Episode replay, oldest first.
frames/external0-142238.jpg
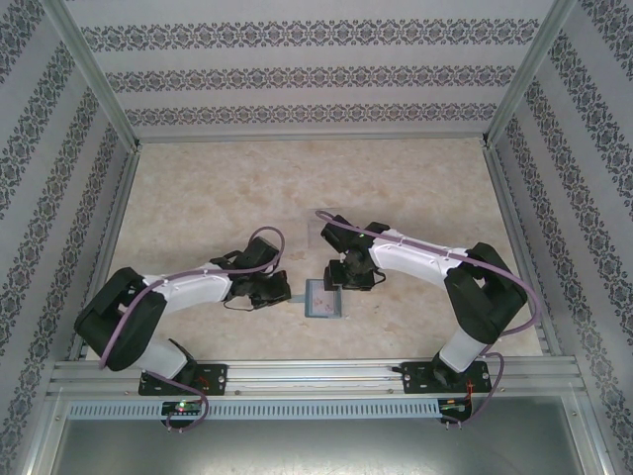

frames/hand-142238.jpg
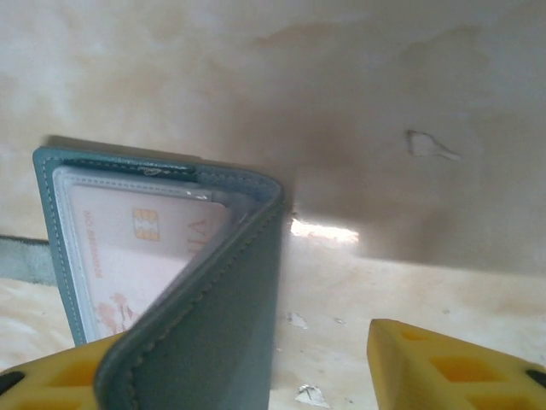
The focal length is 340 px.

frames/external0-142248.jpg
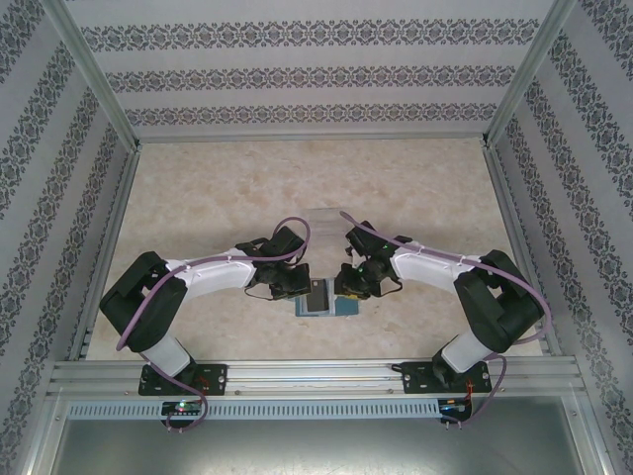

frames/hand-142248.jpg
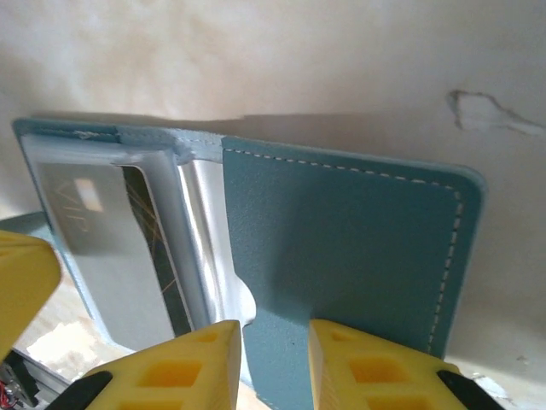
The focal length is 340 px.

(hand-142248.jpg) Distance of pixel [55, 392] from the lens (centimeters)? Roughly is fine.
31

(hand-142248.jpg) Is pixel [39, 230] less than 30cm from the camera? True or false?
true

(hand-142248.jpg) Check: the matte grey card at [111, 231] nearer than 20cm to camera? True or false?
true

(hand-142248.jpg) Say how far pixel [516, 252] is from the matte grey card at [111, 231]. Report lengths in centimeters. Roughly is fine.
11

